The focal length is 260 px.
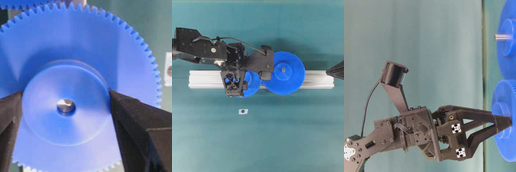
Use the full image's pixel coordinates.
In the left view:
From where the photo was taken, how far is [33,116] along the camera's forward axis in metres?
0.16

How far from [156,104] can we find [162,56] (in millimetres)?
88

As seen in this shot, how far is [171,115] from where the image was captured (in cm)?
11.7

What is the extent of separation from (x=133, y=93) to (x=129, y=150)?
0.05 metres

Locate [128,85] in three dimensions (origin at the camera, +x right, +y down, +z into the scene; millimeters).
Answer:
(27, 0, 172)

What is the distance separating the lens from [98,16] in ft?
0.51

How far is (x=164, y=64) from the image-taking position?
0.830 feet

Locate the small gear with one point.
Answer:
(66,63)

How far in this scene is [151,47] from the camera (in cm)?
24.6

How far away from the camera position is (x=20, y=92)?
162mm

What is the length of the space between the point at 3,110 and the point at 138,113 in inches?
2.57

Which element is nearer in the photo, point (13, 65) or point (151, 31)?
point (13, 65)

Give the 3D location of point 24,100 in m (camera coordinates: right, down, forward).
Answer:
(-0.037, 0.009, 0.157)

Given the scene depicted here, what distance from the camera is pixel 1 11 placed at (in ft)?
0.75

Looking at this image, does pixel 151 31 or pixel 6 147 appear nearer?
pixel 6 147

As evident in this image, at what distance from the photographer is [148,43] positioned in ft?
0.80

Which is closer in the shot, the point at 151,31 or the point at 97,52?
the point at 97,52

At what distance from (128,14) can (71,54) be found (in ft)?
0.31
